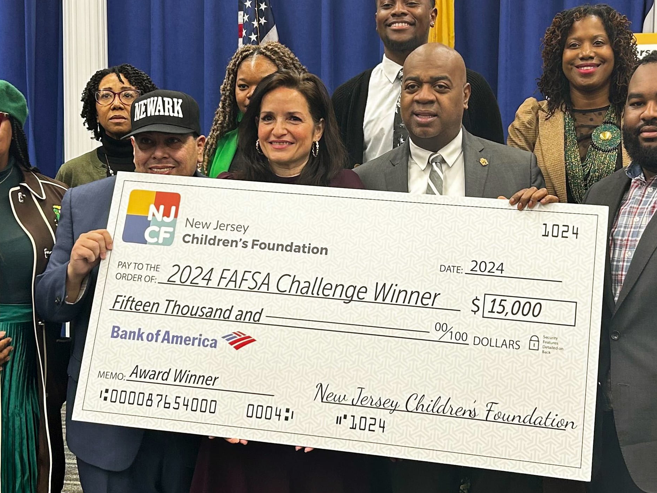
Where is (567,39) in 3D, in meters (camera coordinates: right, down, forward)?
(0.63, -0.55, 2.15)

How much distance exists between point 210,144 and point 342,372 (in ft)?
3.75

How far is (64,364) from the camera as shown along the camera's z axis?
2.29 meters

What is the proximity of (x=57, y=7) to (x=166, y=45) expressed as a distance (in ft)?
2.23

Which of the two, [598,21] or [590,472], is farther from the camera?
[598,21]

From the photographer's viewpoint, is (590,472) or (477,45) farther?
(477,45)

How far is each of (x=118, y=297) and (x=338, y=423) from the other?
22.8 inches

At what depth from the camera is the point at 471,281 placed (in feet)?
5.78

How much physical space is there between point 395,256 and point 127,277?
2.01 ft

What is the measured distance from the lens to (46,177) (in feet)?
7.22

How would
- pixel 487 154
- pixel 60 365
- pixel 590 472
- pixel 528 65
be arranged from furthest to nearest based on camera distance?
1. pixel 528 65
2. pixel 60 365
3. pixel 487 154
4. pixel 590 472

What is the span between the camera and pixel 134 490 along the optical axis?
1976mm

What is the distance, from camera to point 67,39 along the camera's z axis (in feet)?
13.7

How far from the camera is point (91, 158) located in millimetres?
2962

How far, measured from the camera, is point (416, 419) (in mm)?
1747

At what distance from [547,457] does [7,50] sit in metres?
3.70

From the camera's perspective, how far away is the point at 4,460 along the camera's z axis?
207 cm

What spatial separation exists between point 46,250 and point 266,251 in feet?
1.90

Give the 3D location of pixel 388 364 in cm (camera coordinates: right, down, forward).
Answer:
(13, 25, 179)

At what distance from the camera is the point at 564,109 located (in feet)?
7.22

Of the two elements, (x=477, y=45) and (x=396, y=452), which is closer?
(x=396, y=452)

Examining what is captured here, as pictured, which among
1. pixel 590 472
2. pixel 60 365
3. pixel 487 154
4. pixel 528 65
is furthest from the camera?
pixel 528 65

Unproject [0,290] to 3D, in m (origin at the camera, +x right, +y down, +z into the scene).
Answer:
(-0.77, 0.10, 2.04)
